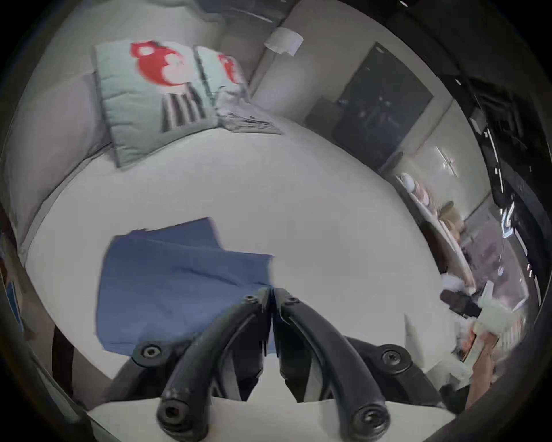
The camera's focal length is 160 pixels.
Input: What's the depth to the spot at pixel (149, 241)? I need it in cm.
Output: Around 20 cm
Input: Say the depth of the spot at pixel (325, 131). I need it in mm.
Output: Around 1742 mm
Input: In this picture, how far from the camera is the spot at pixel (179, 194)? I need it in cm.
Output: Around 28 cm
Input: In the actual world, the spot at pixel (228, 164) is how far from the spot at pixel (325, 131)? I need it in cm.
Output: Around 178 cm
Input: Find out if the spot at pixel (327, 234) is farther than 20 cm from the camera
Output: Yes
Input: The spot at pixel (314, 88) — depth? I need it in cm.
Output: Around 195 cm
